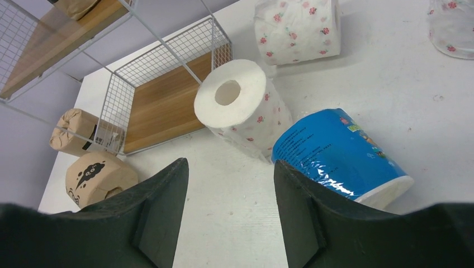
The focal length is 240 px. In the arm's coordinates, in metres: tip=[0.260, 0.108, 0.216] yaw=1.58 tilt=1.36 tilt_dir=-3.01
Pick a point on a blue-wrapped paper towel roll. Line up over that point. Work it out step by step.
Blue-wrapped paper towel roll: pixel (325, 146)
Where the gripper would land: (313, 210)
Offset right in the image: about 0.042 m
Offset up in the image: about 0.045 m
Image right, in the arm's axes = (cos(yaw), sin(yaw)) = (cos(1.58), sin(1.58)) = (-0.009, 1.000)
Image up, in the arm's axes = (-sin(yaw), cos(yaw)) = (-1.000, -0.009)
Move = offset right * image right + offset up * image up = 0.042 * (-0.009, 1.000) + 0.045 * (-1.000, -0.009) = (-0.045, 0.042) m
Goal = tip + move = (0.260, 0.108) + (-0.045, 0.042) = (0.215, 0.150) m
Length of the move = sqrt((-0.045)^2 + 0.042^2) = 0.062 m
Lined up to begin with (within 0.02 m)? 0.062 >= 0.02, so no
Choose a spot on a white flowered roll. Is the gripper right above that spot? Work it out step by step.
White flowered roll: pixel (241, 109)
Where the gripper would land: (313, 210)
Offset right in the image: about -0.048 m
Offset up in the image: about 0.112 m
Image right, in the arm's axes = (cos(yaw), sin(yaw)) = (cos(1.58), sin(1.58)) = (-0.009, 1.000)
Image up, in the arm's axes = (-sin(yaw), cos(yaw)) = (-1.000, -0.009)
Move = offset right * image right + offset up * image up = -0.048 * (-0.009, 1.000) + 0.112 * (-1.000, -0.009) = (-0.112, -0.049) m
Goal = tip + move = (0.260, 0.108) + (-0.112, -0.049) = (0.148, 0.059) m
Length of the move = sqrt((-0.112)^2 + (-0.049)^2) = 0.122 m
Lined up (within 0.02 m)? 0.122 >= 0.02, so no
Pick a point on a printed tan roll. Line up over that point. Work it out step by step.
Printed tan roll: pixel (101, 176)
Where the gripper would land: (313, 210)
Offset right in the image: about -0.345 m
Offset up in the image: about 0.072 m
Image right, in the arm's axes = (cos(yaw), sin(yaw)) = (cos(1.58), sin(1.58)) = (-0.009, 1.000)
Image up, in the arm's axes = (-sin(yaw), cos(yaw)) = (-1.000, -0.009)
Move = offset right * image right + offset up * image up = -0.345 * (-0.009, 1.000) + 0.072 * (-1.000, -0.009) = (-0.069, -0.346) m
Goal = tip + move = (0.260, 0.108) + (-0.069, -0.346) = (0.191, -0.238) m
Length of the move = sqrt((-0.069)^2 + (-0.346)^2) = 0.353 m
Lined up to begin with (within 0.02 m)? 0.353 >= 0.02, so no
